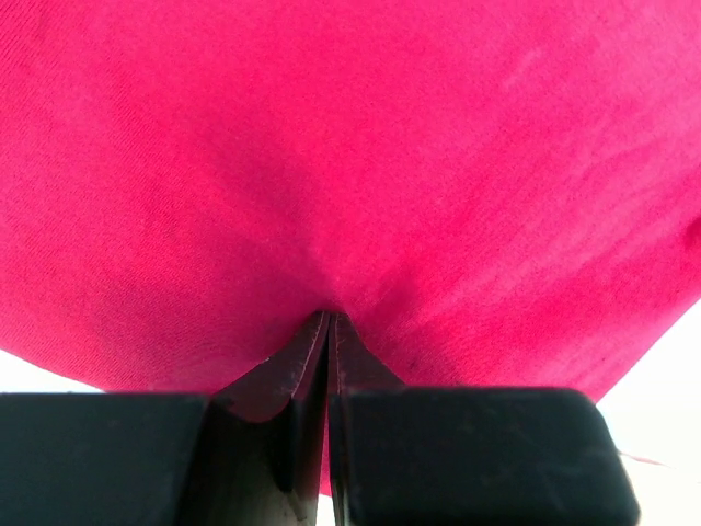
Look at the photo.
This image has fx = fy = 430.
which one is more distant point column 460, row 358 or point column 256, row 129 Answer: point column 460, row 358
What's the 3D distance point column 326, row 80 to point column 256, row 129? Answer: ~2.4 cm
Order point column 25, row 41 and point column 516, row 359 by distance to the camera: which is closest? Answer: point column 25, row 41
